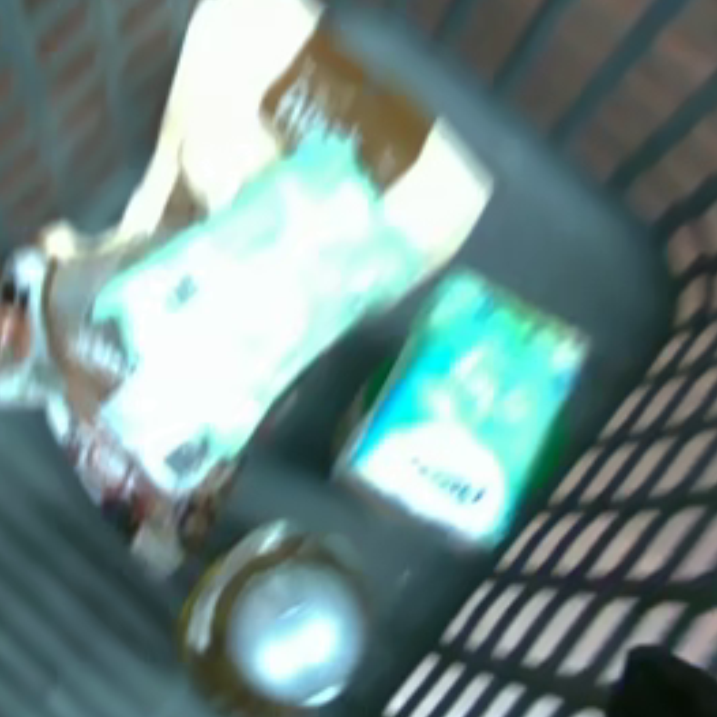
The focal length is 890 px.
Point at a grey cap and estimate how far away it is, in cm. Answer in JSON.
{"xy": [295, 625], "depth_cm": 19.9}
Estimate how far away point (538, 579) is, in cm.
31.3
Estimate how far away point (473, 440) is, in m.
0.270
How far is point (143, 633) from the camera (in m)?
0.357
